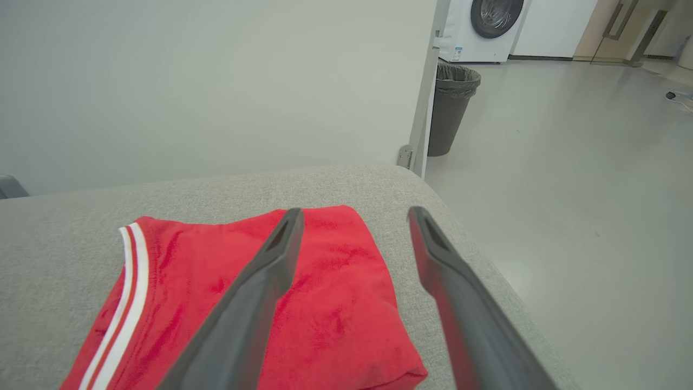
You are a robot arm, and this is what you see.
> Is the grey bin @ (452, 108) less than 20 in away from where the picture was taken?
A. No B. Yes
A
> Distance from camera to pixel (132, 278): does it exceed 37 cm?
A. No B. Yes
A
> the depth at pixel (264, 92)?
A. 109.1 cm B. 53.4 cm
B
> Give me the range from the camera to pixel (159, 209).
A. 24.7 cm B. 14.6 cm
A
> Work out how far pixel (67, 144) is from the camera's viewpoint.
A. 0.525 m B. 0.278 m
A
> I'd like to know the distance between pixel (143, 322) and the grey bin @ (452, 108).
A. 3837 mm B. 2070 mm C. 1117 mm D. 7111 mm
C
